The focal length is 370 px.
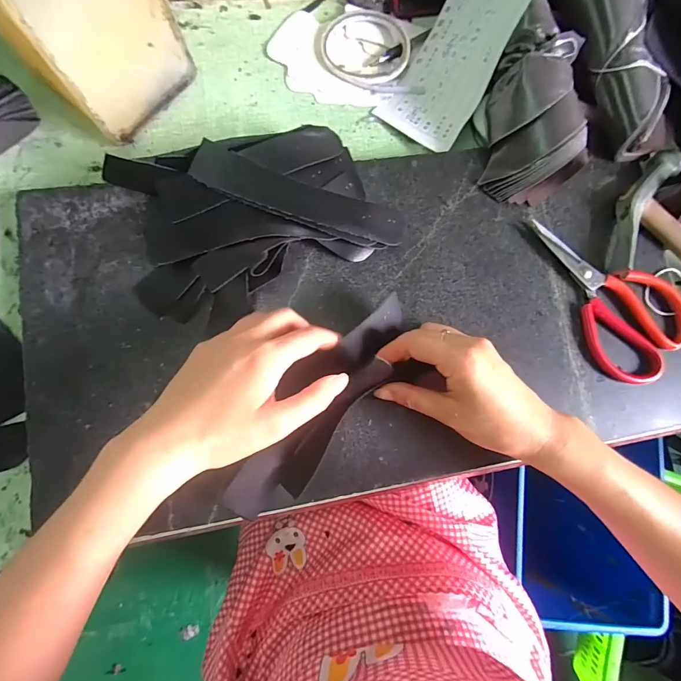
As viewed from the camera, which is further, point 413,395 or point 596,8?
point 596,8

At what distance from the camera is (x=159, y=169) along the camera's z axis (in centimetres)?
29.6

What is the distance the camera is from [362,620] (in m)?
0.328

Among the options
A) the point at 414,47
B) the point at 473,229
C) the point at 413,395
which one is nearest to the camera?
the point at 413,395

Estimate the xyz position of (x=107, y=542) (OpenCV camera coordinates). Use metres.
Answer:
(-0.123, 0.107, 0.203)

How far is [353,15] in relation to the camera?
389 millimetres

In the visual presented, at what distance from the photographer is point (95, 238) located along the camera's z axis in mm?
322

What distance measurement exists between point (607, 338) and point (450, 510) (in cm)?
24.1

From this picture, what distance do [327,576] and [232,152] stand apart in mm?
397

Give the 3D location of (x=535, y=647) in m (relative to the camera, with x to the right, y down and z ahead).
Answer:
(0.198, 0.311, 0.374)

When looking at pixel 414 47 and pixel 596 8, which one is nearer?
pixel 596 8

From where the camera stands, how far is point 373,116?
1.253ft

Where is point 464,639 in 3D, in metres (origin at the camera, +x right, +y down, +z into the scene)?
(0.105, 0.253, 0.314)

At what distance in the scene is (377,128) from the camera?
0.381 metres

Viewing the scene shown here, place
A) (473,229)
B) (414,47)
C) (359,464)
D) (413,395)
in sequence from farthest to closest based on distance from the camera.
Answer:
(414,47), (473,229), (359,464), (413,395)

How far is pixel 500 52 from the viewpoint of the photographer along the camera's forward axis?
1.090 feet

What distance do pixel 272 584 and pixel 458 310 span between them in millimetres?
339

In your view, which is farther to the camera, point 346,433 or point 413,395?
point 346,433

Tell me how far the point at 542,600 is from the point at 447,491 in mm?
441

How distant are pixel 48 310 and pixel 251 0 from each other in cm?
37.8

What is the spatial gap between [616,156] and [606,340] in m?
0.187

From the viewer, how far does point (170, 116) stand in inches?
14.42

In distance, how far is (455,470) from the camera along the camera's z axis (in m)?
0.315
